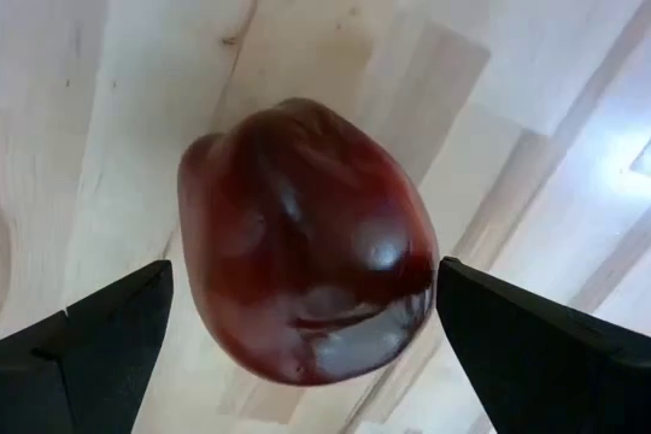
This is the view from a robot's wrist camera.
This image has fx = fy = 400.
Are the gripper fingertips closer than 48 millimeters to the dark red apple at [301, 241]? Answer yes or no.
Yes
